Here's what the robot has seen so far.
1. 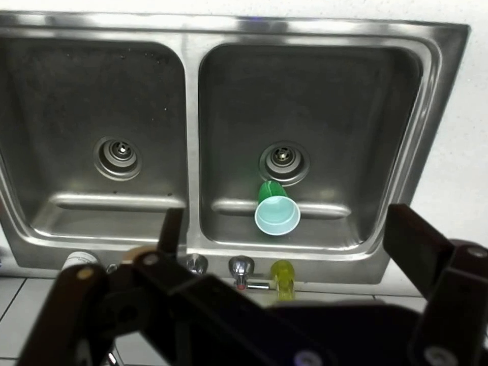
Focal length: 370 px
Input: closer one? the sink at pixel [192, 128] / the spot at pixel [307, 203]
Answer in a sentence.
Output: Of the two, the sink at pixel [192, 128] and the spot at pixel [307, 203], the one nearest the camera is the sink at pixel [192, 128].
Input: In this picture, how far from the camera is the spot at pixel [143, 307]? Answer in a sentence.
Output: In camera coordinates, the spot at pixel [143, 307] has a depth of 10.9 cm.
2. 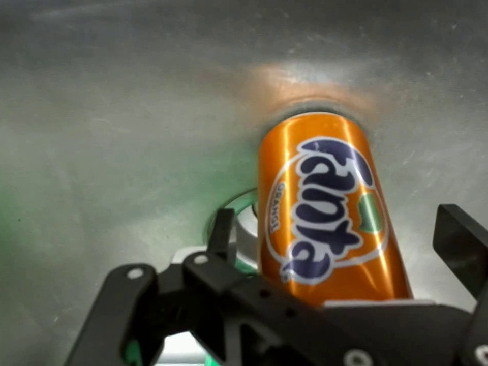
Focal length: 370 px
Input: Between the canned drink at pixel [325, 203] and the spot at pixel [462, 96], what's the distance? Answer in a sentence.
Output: Measured in 3D, the distance from the canned drink at pixel [325, 203] to the spot at pixel [462, 96] is 9.1 cm.
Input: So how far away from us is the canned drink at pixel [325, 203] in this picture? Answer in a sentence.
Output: Looking through the camera, the canned drink at pixel [325, 203] is about 13.9 cm away.
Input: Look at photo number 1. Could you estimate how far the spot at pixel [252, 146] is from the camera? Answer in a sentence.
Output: Measured from the camera, the spot at pixel [252, 146] is 81.5 cm away.
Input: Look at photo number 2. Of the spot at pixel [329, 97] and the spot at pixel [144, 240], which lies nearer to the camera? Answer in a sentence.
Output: Depth-wise, of the spot at pixel [329, 97] and the spot at pixel [144, 240], the nearer is the spot at pixel [329, 97].
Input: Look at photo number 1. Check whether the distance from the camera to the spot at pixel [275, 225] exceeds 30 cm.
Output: yes
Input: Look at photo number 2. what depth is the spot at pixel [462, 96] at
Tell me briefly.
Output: The depth of the spot at pixel [462, 96] is 16.8 cm.
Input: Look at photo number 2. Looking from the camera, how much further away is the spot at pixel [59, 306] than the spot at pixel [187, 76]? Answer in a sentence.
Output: Relative to the spot at pixel [187, 76], the spot at pixel [59, 306] is further back by 11.2 cm.
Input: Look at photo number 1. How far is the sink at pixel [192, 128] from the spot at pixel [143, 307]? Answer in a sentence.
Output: The distance of the sink at pixel [192, 128] from the spot at pixel [143, 307] is about 55.8 cm.
